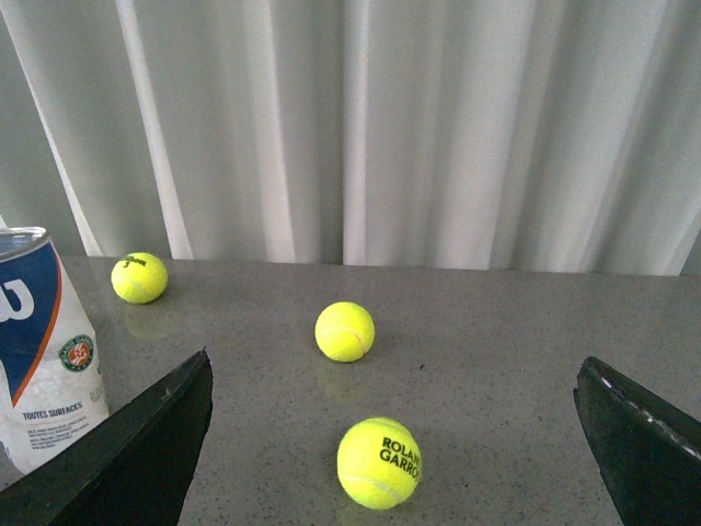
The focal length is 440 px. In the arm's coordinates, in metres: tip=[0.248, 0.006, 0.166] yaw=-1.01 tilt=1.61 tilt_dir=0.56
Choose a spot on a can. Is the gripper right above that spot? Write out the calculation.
Can: pixel (52, 389)
Where the gripper would land: below the picture
Offset right in the picture ≈ -0.234 m
Offset up in the picture ≈ 0.163 m
Picture right, in the arm's axes = (cos(yaw), sin(yaw)) = (cos(-1.01), sin(-1.01)) = (0.532, -0.847)
Picture up, in the arm's axes = (-sin(yaw), cos(yaw)) = (0.847, 0.532)
Move = offset right · picture right + offset up · picture up = -0.234 · (0.532, -0.847) + 0.163 · (0.847, 0.532) = (0.014, 0.285) m
Target = tip + move = (0.248, 0.006) + (0.014, 0.285) = (0.262, 0.291) m
Length of the move = √(0.014² + 0.285²) = 0.285 m
Lined up (within 0.02 m)? 0.285 ≥ 0.02, so no
